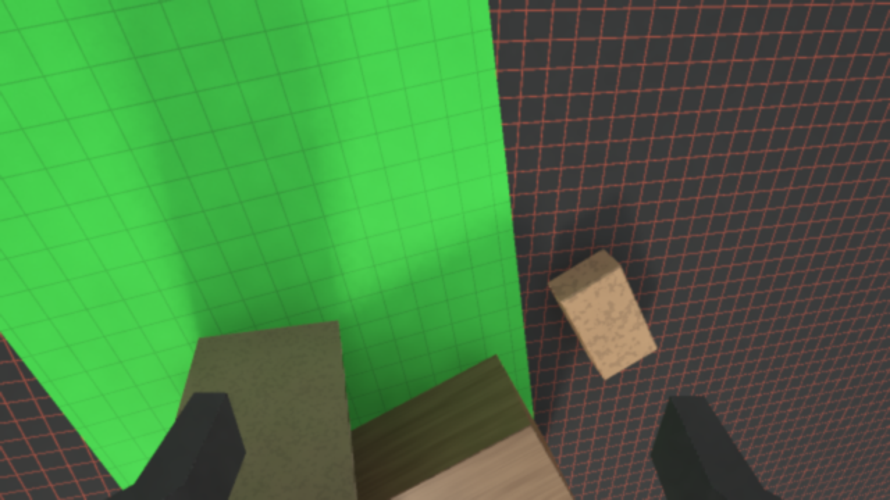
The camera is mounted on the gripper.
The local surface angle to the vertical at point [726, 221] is 90°.
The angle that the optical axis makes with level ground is 59°.
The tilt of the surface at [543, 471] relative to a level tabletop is 0°.
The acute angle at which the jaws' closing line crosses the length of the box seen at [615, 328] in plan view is 60°.
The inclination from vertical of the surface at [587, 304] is 90°.
